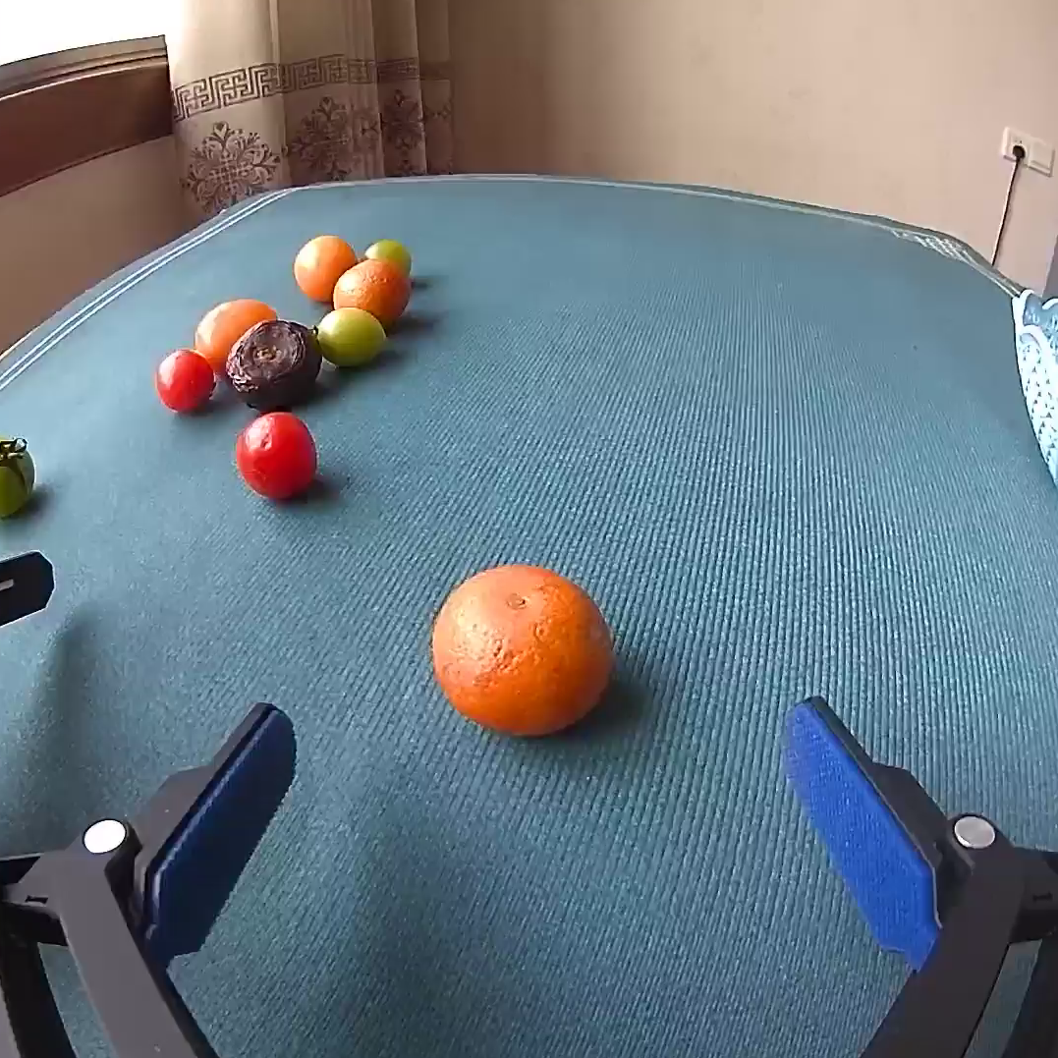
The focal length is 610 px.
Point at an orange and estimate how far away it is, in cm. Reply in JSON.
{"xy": [522, 649], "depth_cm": 12.0}
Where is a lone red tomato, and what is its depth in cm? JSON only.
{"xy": [274, 455], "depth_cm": 18.3}
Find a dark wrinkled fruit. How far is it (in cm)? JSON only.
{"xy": [274, 364], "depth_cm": 22.8}
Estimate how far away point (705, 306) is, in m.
0.307
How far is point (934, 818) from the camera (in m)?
0.066
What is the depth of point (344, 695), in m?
0.144
